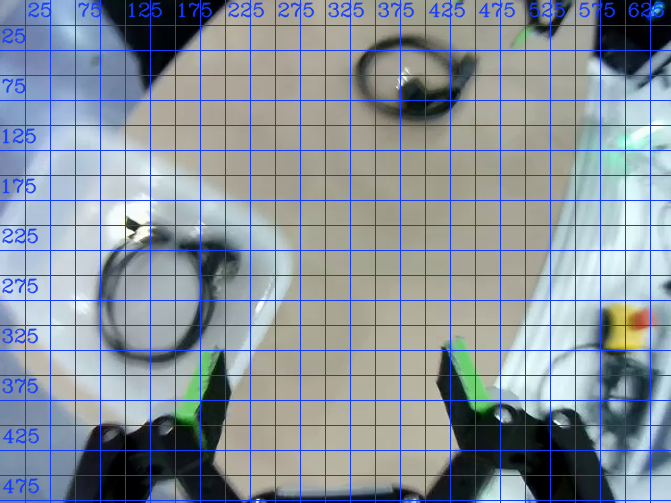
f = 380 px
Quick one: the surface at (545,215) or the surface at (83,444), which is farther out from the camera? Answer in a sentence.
The surface at (83,444), it's more distant.
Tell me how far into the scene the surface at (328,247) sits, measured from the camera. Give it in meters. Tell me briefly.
About 0.440 m from the camera.
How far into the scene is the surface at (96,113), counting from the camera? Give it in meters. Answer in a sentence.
It's 1.449 m away.
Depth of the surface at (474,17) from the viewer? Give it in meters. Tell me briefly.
Maybe 0.527 m.
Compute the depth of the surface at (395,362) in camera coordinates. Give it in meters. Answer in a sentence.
It's 0.418 m away.
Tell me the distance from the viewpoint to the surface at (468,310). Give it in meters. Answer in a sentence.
It's 0.433 m away.
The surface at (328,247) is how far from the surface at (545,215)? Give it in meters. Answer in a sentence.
I get 0.296 m.
